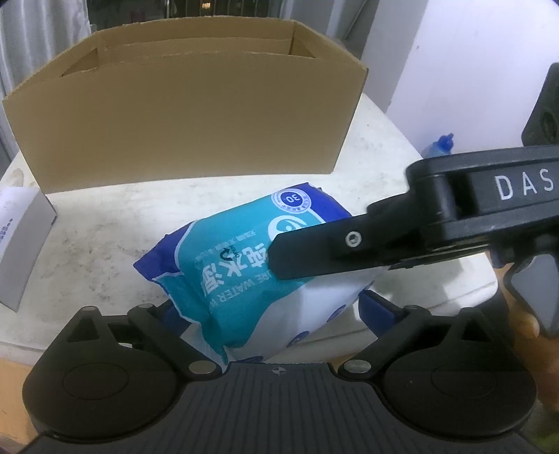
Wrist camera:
depth of the open cardboard box at (189, 115)
I need it in centimeters. Round it. Number only. 17
depth of the spot at (341, 236)
I need it in centimeters. Round it. Number only. 9
depth of the bench at (366, 146)
I need it in centimeters. Round it. Number only. 28
depth of the spot at (290, 109)
I need it in centimeters. Round it. Number only. 18
